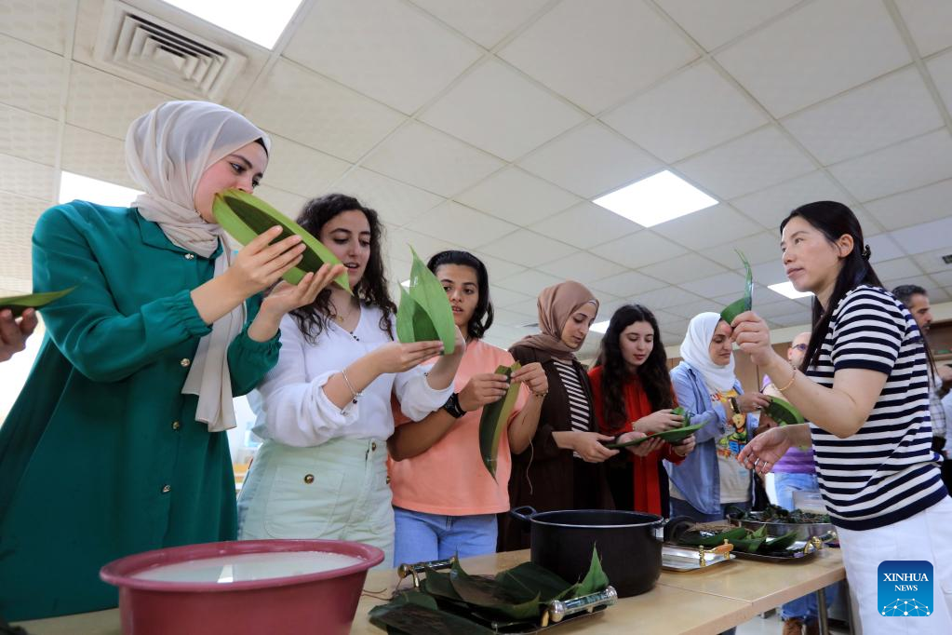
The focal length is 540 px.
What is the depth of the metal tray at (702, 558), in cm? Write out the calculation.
Endpoints: (661, 557), (734, 557)
Physical span ≈ 14.8 cm
Span in pixels = 734 - 661 = 73 px
Distance from the camera = focal length * physical span / span in pixels = 540 * 14.8 / 73 = 109.5 cm
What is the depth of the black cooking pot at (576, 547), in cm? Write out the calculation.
Endpoints: (508, 514), (663, 527)
Physical span ≈ 24.0 cm
Span in pixels = sqrt((663 - 508)^2 + (527 - 514)^2) = 156 px
Distance from the camera = focal length * physical span / span in pixels = 540 * 24.0 / 156 = 83.1 cm
